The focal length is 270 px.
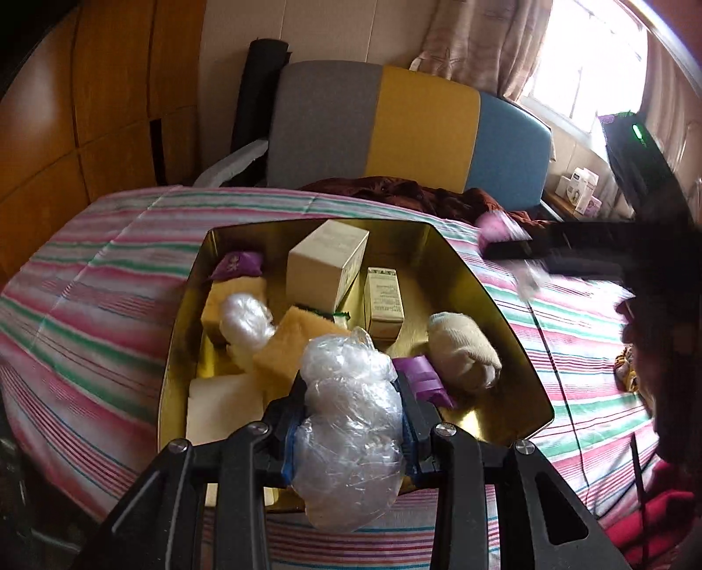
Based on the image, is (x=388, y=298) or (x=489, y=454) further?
(x=388, y=298)

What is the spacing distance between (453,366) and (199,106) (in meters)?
1.51

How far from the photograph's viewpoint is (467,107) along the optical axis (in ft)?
2.34

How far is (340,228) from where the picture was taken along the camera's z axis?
0.28 meters

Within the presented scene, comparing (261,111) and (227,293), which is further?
(261,111)

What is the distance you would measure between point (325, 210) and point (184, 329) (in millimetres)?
310

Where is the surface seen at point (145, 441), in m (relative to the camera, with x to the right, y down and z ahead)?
(-0.162, 0.107, 0.150)

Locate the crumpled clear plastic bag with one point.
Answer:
(351, 421)

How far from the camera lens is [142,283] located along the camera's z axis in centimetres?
26.6

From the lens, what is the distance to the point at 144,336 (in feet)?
0.71

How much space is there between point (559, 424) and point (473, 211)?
69.1 cm

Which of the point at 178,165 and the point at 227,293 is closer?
the point at 227,293

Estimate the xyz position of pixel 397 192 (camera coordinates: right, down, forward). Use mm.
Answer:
(130, -304, 659)

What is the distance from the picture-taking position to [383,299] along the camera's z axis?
0.814 ft

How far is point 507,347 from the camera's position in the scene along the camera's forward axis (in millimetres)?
213

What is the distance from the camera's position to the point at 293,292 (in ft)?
0.82

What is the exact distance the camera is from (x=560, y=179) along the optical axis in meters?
1.01

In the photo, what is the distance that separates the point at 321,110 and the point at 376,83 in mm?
222
